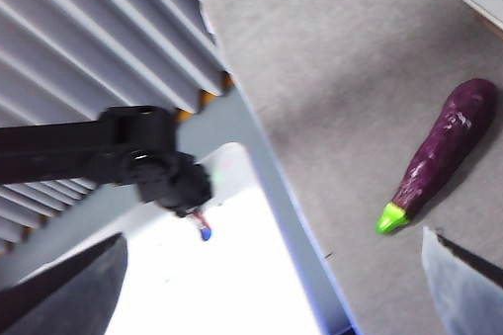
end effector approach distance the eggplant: 10 inches
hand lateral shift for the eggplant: right 6 inches
